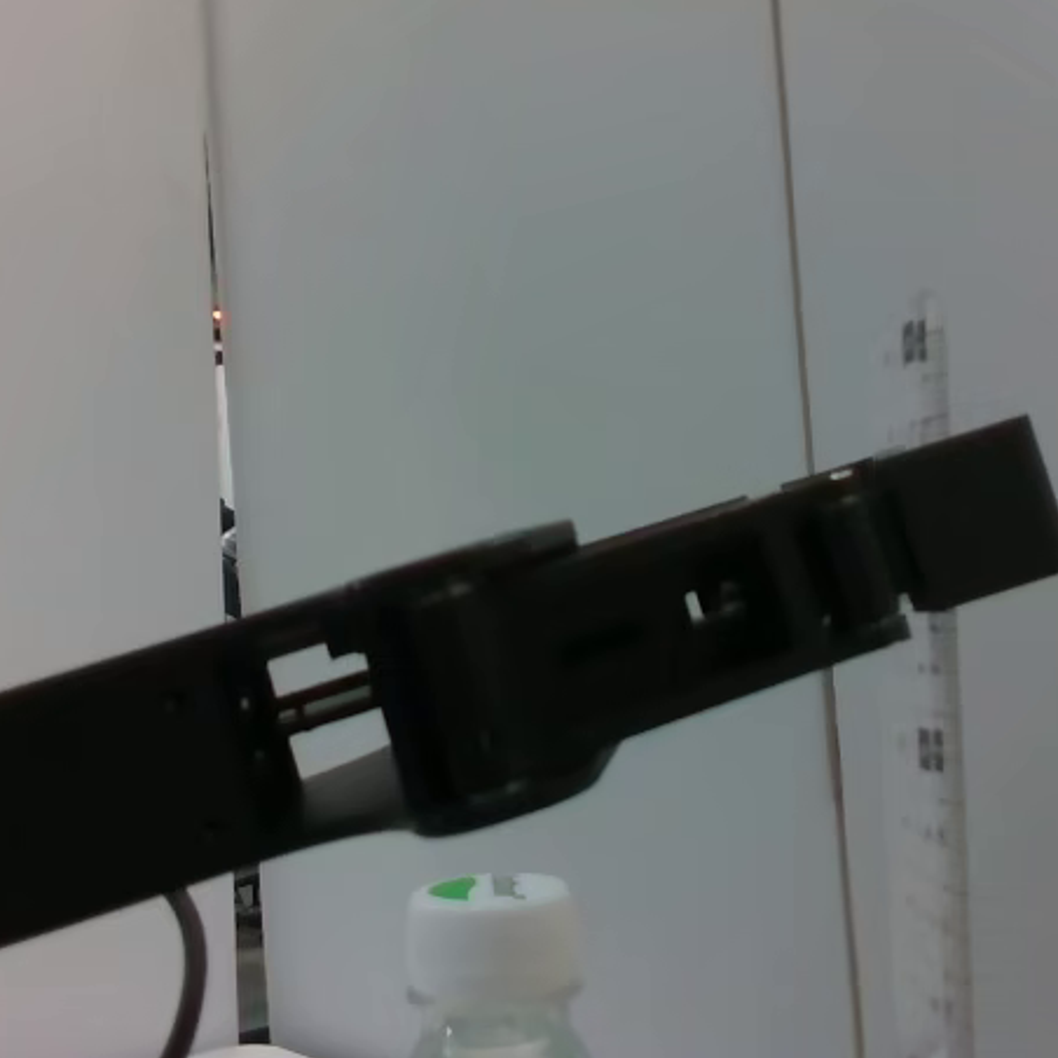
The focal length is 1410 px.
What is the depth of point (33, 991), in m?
0.712
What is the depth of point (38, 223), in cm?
73.0
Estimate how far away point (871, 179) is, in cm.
48.7
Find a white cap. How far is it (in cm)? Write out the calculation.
Position in the image: (495, 925)
Edge pixels: (407, 940), (578, 935)
Apparent size = √((578 − 407)² + (940 − 935)²) = 171 px
True size ≈ 3.1 cm
Distance = focal length × true size ÷ apparent size = 1410 × 3.1 ÷ 171 = 25.6 cm
